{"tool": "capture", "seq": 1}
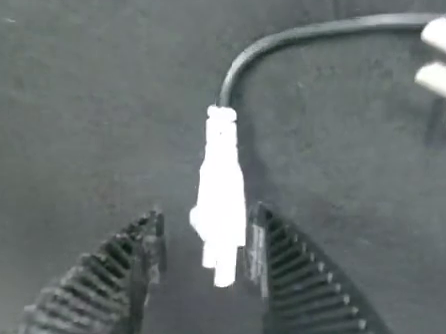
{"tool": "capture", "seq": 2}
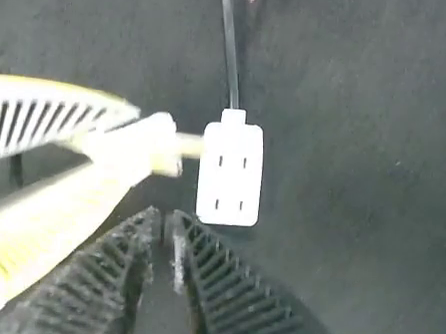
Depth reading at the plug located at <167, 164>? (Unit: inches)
approximately 5.8 inches
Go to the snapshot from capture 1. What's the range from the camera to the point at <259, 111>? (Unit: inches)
approximately 5.3 inches
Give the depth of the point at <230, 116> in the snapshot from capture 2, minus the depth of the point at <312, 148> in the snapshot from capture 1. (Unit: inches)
3.3 inches
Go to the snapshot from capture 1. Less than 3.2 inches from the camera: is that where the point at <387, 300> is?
no
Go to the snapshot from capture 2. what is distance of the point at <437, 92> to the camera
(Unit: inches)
approximately 9.6 inches
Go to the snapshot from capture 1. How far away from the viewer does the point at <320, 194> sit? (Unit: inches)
approximately 5.7 inches
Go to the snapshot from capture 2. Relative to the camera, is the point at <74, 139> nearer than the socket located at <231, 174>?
yes
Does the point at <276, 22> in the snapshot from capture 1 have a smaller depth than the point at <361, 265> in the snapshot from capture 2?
yes
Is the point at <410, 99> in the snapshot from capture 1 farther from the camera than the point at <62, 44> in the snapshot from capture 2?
no
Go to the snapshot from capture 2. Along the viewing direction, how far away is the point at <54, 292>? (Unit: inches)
approximately 3.6 inches
